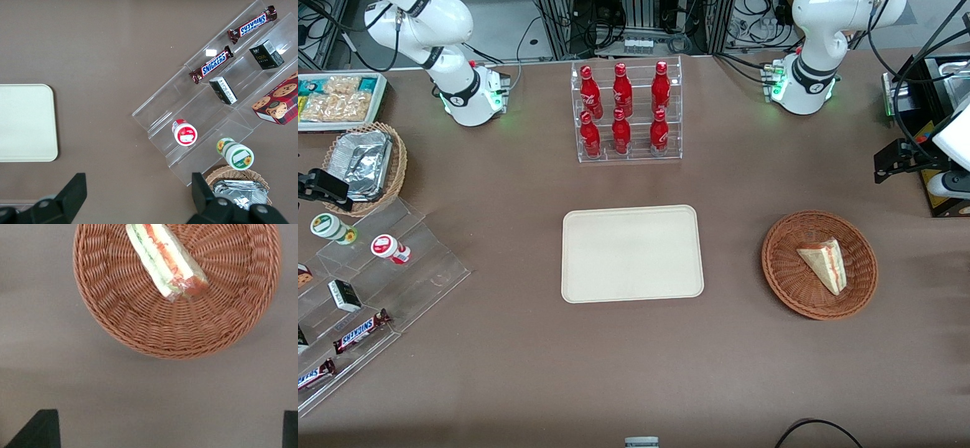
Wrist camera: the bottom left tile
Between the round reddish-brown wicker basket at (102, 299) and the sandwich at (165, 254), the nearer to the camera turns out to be the sandwich.
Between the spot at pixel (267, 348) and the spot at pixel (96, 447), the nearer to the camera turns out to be the spot at pixel (267, 348).
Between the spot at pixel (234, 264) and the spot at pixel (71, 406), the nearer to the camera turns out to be the spot at pixel (234, 264).
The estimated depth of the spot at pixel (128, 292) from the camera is 594 millimeters.
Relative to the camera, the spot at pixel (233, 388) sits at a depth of 638 millimeters.
